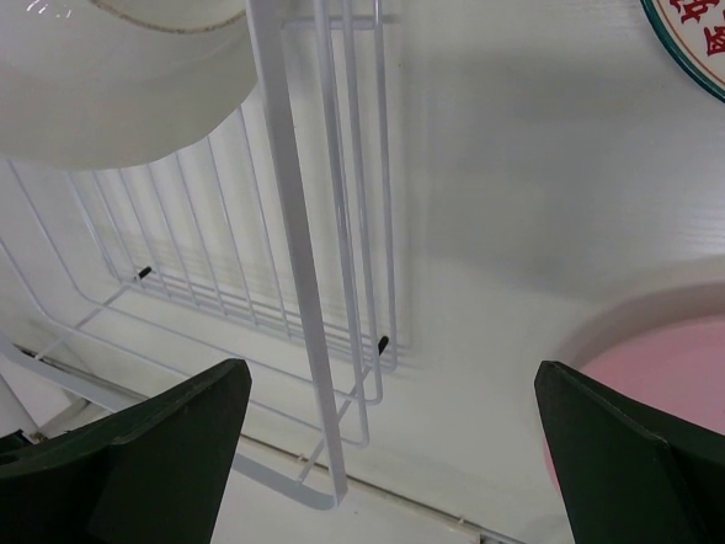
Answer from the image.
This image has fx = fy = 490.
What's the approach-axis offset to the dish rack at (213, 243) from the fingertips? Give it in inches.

7.3 in

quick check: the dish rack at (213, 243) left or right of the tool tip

left

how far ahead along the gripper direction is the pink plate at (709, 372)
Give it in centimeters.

4.1 cm

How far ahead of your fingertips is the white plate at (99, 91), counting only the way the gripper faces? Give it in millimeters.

64 mm

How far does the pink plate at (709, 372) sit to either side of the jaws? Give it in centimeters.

right: 15.1 cm

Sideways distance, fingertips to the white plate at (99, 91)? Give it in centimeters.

left: 8.8 cm

